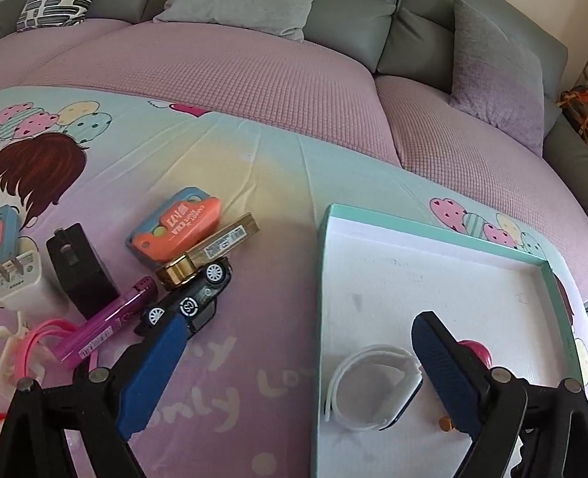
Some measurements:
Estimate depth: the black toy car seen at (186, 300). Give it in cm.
15.2 cm.
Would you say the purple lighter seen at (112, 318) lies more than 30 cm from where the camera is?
No.
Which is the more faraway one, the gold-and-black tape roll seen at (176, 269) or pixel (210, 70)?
Pixel (210, 70).
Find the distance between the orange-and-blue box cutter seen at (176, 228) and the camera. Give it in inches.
7.4 in.
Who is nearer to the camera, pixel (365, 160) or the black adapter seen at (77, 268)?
The black adapter seen at (77, 268).
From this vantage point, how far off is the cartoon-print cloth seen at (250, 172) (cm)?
26.2 cm.
